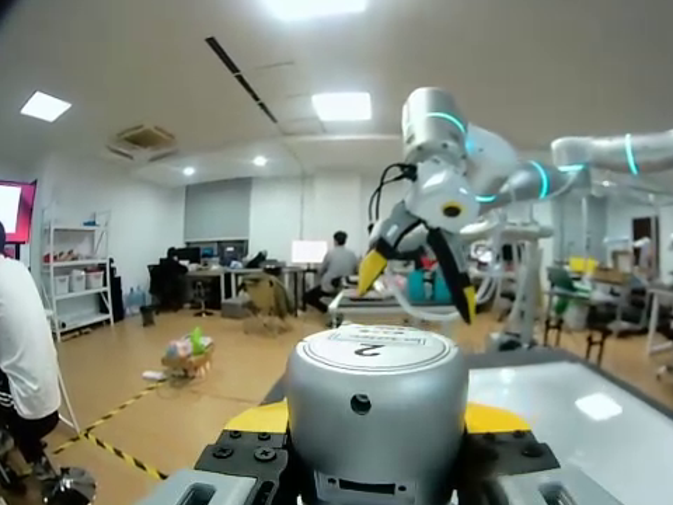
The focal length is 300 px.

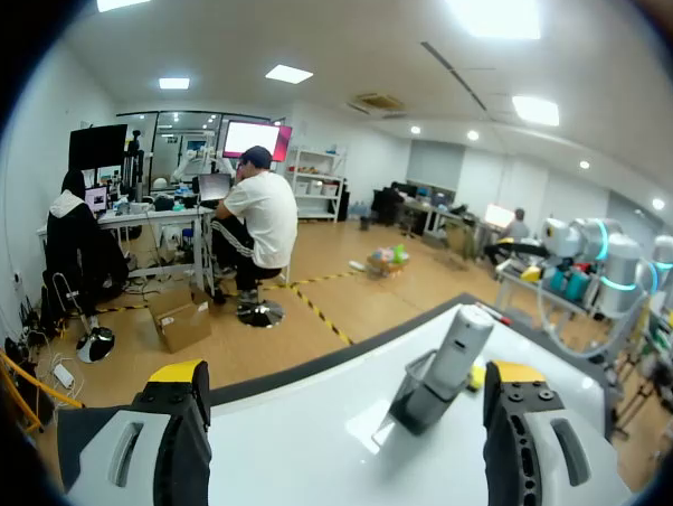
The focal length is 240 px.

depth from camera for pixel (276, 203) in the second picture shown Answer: 4.5 ft
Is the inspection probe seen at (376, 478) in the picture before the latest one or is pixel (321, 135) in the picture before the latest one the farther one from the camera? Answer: Pixel (321, 135) in the picture before the latest one
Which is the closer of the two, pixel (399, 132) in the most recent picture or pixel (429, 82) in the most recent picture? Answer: Pixel (429, 82) in the most recent picture
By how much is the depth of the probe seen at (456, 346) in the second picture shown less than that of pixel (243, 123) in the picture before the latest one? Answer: 10.4 ft
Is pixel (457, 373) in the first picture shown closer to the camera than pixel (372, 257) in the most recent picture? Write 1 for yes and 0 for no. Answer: 1
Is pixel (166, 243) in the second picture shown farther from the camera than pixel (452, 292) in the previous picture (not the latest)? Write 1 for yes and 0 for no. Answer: 1
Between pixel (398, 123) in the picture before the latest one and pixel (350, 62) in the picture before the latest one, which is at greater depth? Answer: Pixel (398, 123) in the picture before the latest one
